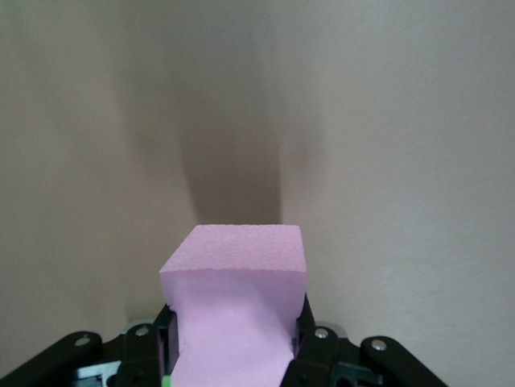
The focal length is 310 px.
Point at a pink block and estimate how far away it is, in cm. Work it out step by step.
Pixel: (233, 281)
Opposite edges: (169, 305), (302, 305)
Size in the image = 302 - 169 = 133 px
Real size ≈ 5.5 cm
Distance = focal length × real size / size in the image = 310 × 5.5 / 133 = 12.8 cm
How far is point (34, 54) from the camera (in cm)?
24.7
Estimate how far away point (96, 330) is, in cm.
29.3
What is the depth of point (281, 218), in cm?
23.5
